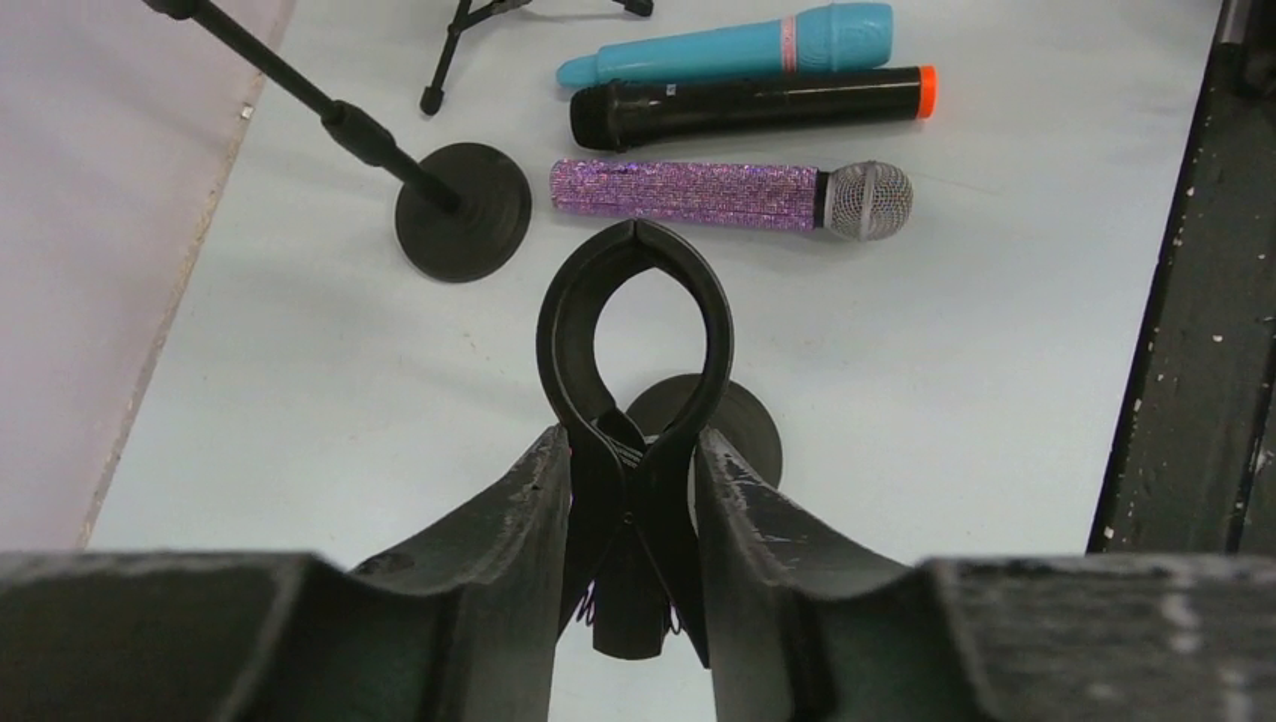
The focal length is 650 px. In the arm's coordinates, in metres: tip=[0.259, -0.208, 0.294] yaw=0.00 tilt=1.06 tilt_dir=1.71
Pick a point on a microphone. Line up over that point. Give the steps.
Microphone: at (852, 202)
Spot straight below the gripper: (635, 444)
Offset right in the picture ≈ 0.072 m
Offset up in the picture ≈ 0.157 m
Picture right, in the arm's axes = (cos(yaw), sin(yaw)) = (cos(0.00), sin(0.00)) = (1.000, 0.000)
Picture up, in the arm's axes = (-sin(yaw), cos(yaw)) = (0.000, 1.000)
Move = offset right × picture right + offset up × picture up = 0.072 × (1.000, 0.000) + 0.157 × (0.000, 1.000) = (0.072, 0.157) m
Target = tip + move = (0.259, -0.208) + (0.072, 0.157) = (0.331, -0.051) m
Length of the move = √(0.072² + 0.157²) = 0.173 m
Already lined up (within 0.02 m)? 0.173 ≥ 0.02, so no
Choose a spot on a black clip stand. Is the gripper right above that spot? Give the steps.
Black clip stand: at (462, 206)
Spot straight below the gripper: (635, 444)
Offset right in the picture ≈ -0.203 m
Offset up in the picture ≈ 0.192 m
Picture right, in the arm's axes = (cos(yaw), sin(yaw)) = (cos(0.00), sin(0.00)) = (1.000, 0.000)
Picture up, in the arm's axes = (-sin(yaw), cos(yaw)) = (0.000, 1.000)
Move = offset right × picture right + offset up × picture up = -0.203 × (1.000, 0.000) + 0.192 × (0.000, 1.000) = (-0.203, 0.192) m
Target = tip + move = (0.259, -0.208) + (-0.203, 0.192) = (0.056, -0.016) m
Length of the move = √((-0.203)² + 0.192²) = 0.279 m
Lined up (within 0.02 m)? 0.279 ≥ 0.02, so no
